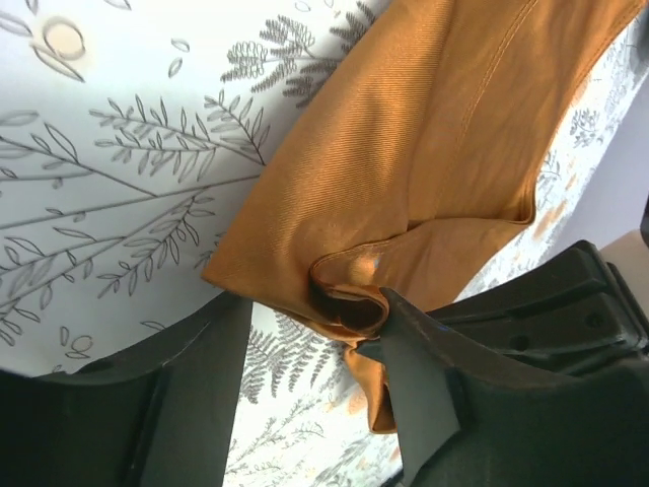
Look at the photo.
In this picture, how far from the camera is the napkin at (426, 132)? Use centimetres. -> 18.5 cm
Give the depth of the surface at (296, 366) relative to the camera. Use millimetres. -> 212 mm
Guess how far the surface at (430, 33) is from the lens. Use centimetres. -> 14.5 cm
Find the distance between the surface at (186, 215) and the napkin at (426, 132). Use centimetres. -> 11.9 cm
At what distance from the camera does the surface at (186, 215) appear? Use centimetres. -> 12.3 cm
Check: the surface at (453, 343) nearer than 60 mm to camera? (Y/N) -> N
